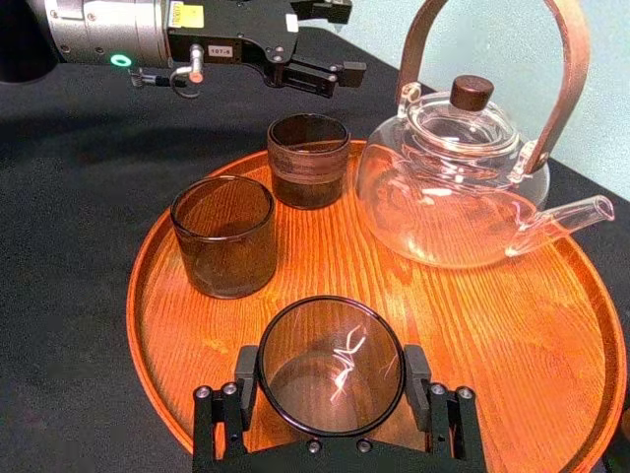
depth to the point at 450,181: 25.9 cm.
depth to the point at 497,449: 20.2 cm.
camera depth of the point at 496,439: 20.6 cm.
